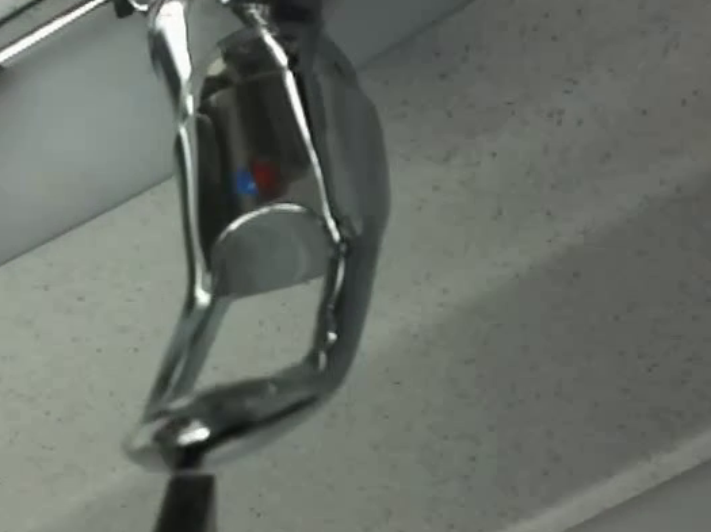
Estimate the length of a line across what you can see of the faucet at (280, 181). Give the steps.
Real size ≈ 4.5 cm
Edge pixels: (178, 178), (388, 186)
Apparent size = √((388 − 178)² + (186 − 178)²) = 210 px
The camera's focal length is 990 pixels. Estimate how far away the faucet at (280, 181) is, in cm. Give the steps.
Distance from the camera = focal length × real size ÷ apparent size = 990 × 4.5 ÷ 210 = 21.2 cm
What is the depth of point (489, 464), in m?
0.317
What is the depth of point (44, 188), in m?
0.291
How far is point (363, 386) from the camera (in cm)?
36.0
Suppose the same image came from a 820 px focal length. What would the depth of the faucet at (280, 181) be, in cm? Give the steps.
Distance from the camera = focal length × real size ÷ apparent size = 820 × 4.5 ÷ 210 = 17.6 cm
